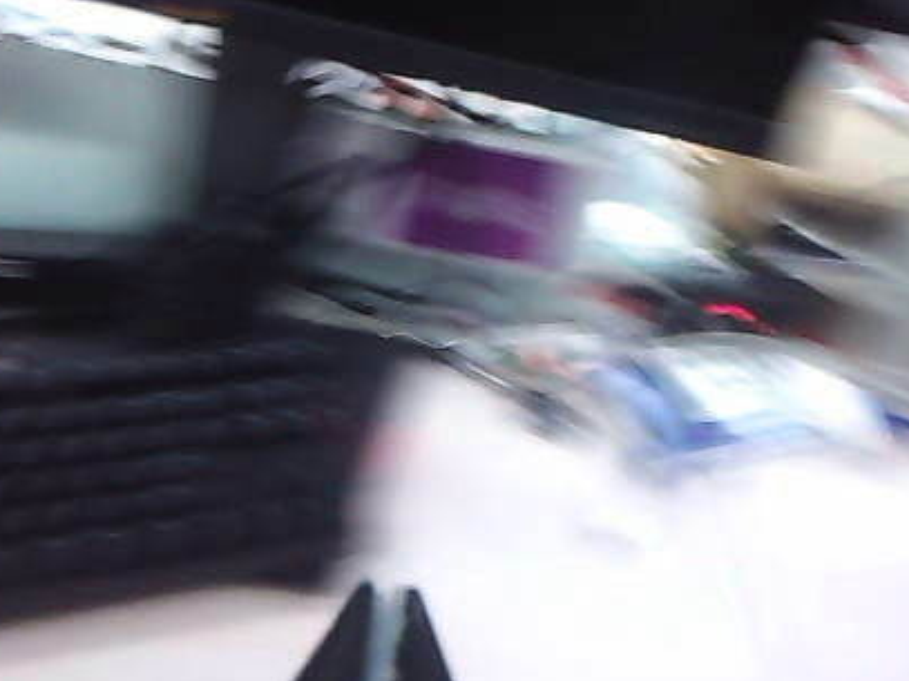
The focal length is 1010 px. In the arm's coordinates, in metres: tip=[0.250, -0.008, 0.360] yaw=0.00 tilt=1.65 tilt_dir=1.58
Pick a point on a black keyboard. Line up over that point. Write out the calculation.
Black keyboard: at (45, 465)
Spot straight below the gripper: below the image
Offset right in the image ≈ -0.165 m
Offset up in the image ≈ 0.315 m
Image right, in the arm's axes = (cos(yaw), sin(yaw)) = (cos(0.00), sin(0.00)) = (1.000, 0.000)
Image up, in the arm's axes = (-sin(yaw), cos(yaw)) = (0.000, 1.000)
Move = offset right · image right + offset up · image up = -0.165 · (1.000, 0.000) + 0.315 · (0.000, 1.000) = (-0.165, 0.315) m
Target = tip + move = (0.250, -0.008) + (-0.165, 0.315) = (0.085, 0.307) m
Distance to move = √((-0.165)² + 0.315²) = 0.356 m
Lined up to begin with (within 0.02 m)? 0.356 ≥ 0.02, so no
